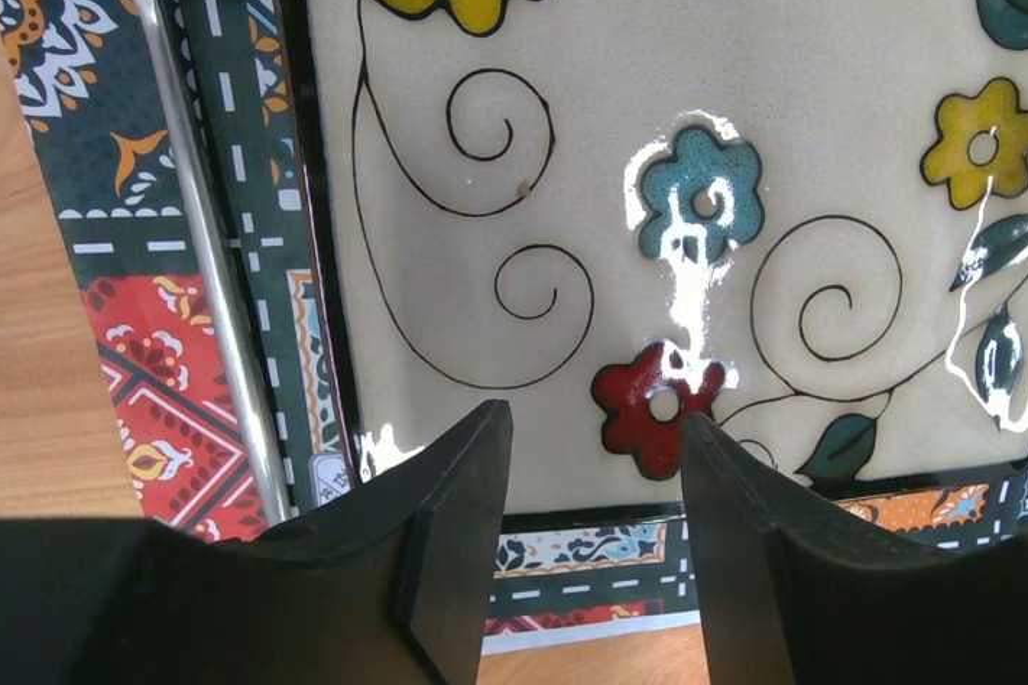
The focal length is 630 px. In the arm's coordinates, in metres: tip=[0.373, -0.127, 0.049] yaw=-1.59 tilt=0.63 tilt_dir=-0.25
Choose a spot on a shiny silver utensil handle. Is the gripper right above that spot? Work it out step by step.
Shiny silver utensil handle: pixel (240, 363)
Spot straight below the gripper: (578, 388)
Gap right in the image ≈ -0.087 m
Gap up in the image ≈ 0.009 m
Image right, in the arm's axes = (cos(yaw), sin(yaw)) = (cos(-1.59), sin(-1.59)) = (-0.019, -1.000)
Image up, in the arm's axes = (-sin(yaw), cos(yaw)) = (1.000, -0.019)
Move = gap right × image right + gap up × image up = -0.087 × (-0.019, -1.000) + 0.009 × (1.000, -0.019) = (0.011, 0.087) m
New position = tip + move = (0.373, -0.127) + (0.011, 0.087) = (0.384, -0.040) m
Length of the move = √(0.011² + 0.087²) = 0.088 m
Lined up (within 0.02 m)? 0.088 ≥ 0.02, so no
